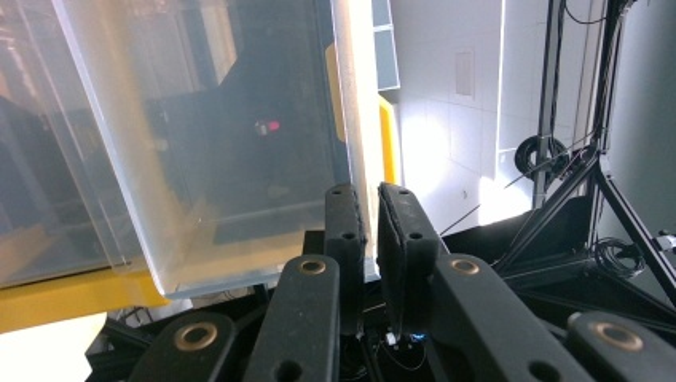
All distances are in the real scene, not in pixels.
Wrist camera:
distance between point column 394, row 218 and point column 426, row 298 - 20 millimeters
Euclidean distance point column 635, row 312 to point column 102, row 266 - 1495 millimeters
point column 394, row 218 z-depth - 85 millimeters
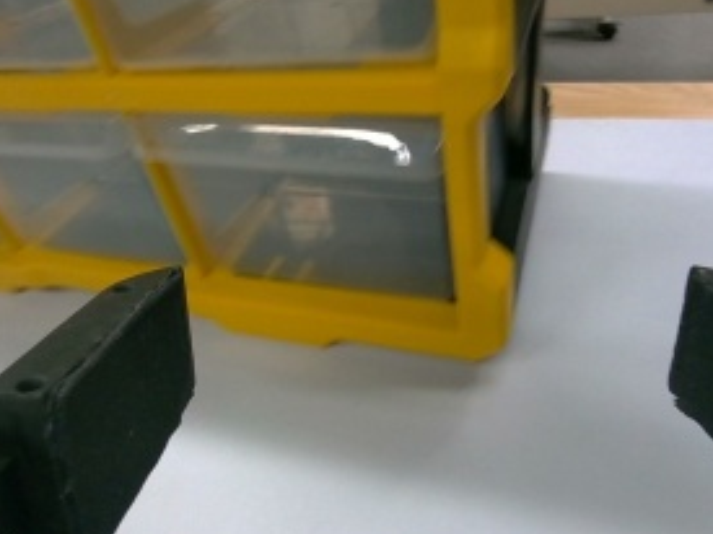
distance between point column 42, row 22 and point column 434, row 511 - 210 millimeters
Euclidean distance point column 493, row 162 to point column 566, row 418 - 93 millimeters
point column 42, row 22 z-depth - 195 millimeters
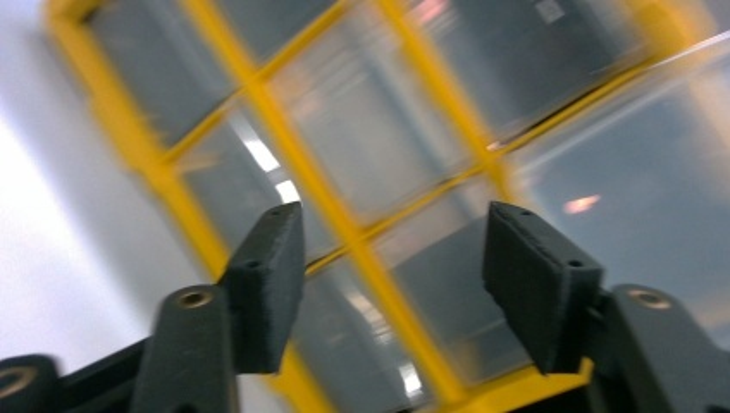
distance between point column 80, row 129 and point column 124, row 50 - 65 millimeters
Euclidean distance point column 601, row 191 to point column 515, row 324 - 148 millimeters
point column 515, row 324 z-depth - 87 millimeters
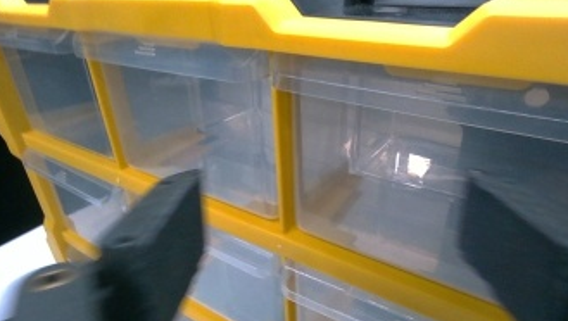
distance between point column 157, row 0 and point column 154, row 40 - 16 millimeters
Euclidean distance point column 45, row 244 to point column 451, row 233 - 546 millimeters
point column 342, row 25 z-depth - 113 millimeters
